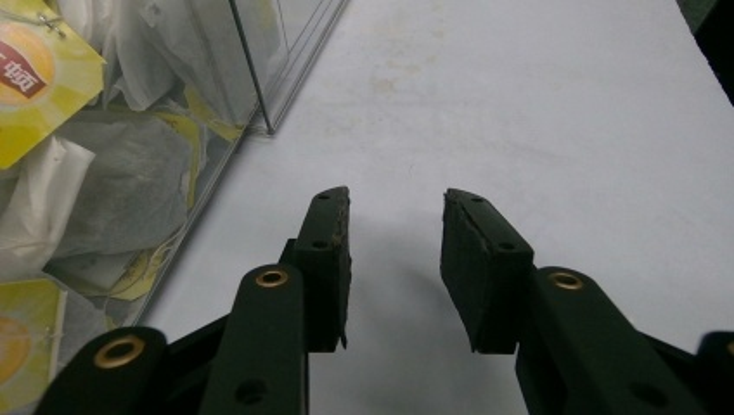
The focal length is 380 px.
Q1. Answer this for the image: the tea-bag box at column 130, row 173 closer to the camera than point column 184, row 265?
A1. yes

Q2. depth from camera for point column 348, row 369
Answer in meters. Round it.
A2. approx. 0.10 meters

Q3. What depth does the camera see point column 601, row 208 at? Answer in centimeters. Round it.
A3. approx. 13 centimeters

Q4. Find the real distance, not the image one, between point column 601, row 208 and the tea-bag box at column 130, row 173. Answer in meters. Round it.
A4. approx. 0.15 meters

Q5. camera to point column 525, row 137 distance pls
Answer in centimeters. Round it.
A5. approx. 15 centimeters

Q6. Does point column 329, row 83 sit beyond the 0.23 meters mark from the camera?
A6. no

